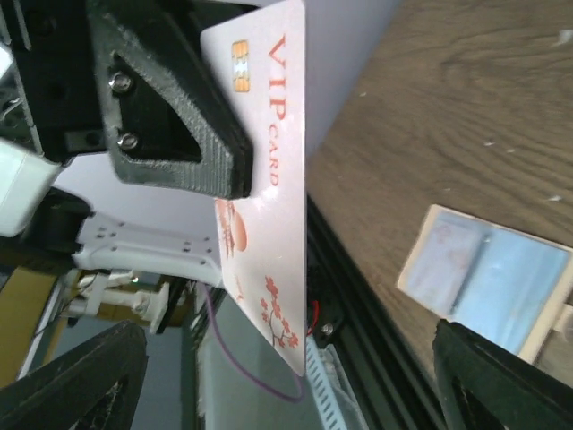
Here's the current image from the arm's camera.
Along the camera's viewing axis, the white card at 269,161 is 8.4 centimetres out.
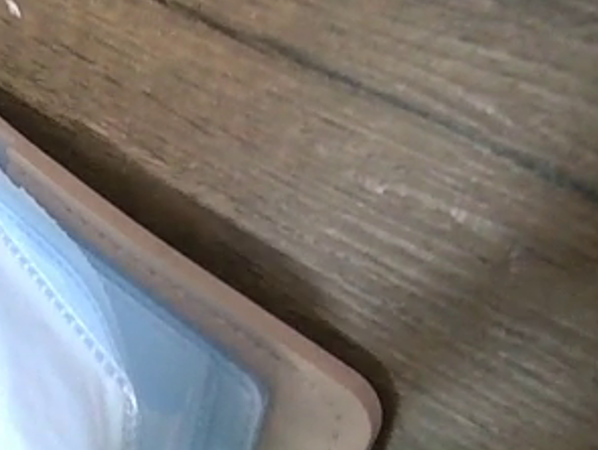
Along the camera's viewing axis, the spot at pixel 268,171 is 8.2 centimetres out.
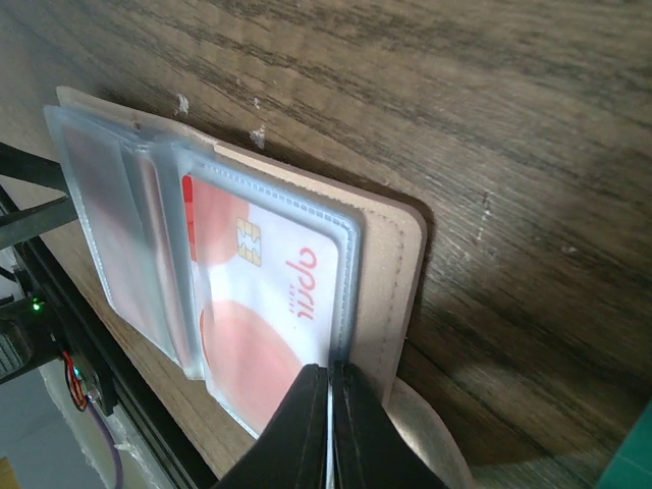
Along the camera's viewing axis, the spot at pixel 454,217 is 6.7 centimetres out.
